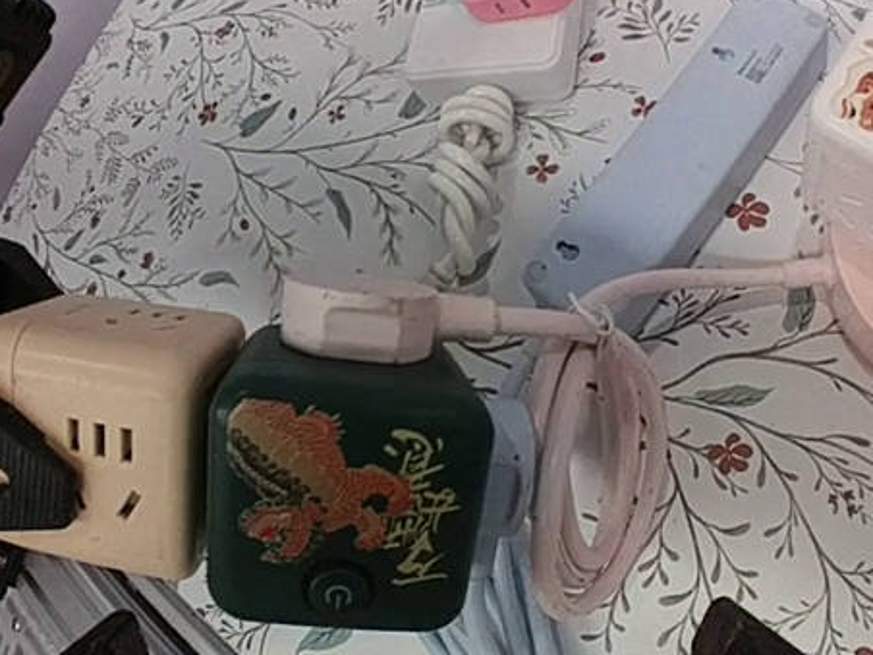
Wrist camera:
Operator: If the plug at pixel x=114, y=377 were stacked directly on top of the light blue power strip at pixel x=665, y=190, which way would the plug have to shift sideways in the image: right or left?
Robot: right
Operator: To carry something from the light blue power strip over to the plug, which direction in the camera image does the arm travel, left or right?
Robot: left
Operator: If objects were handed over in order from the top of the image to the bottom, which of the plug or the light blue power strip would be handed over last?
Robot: the plug
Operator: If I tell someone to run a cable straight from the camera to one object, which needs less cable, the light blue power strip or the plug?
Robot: the plug
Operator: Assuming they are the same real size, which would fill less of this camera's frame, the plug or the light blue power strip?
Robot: the light blue power strip
